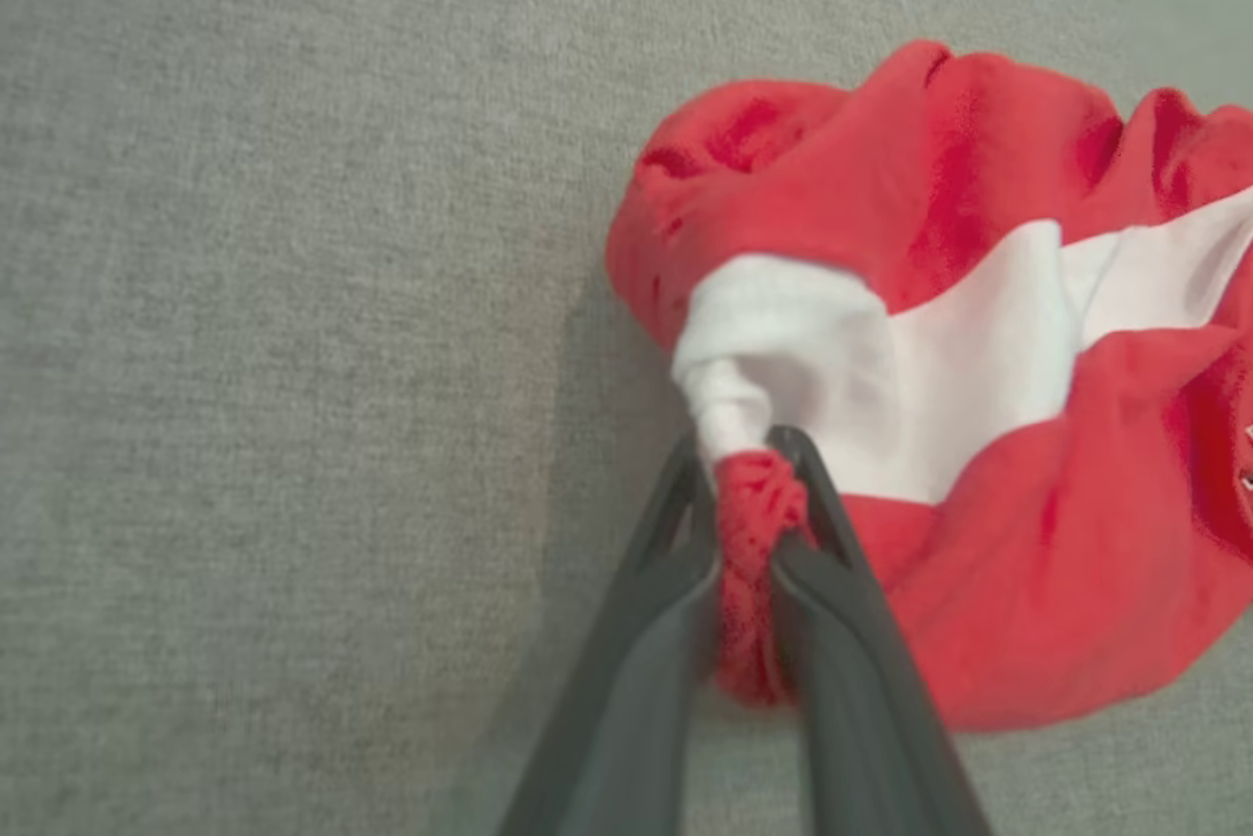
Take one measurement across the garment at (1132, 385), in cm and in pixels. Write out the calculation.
Actual size ≈ 12.9 cm
Endpoints: (1043, 69), (1206, 648)
Apparent size = √((1206 − 1043)² + (648 − 69)²) = 602 px
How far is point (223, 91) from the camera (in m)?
0.141
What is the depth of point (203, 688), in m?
0.111
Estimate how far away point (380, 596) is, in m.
0.125
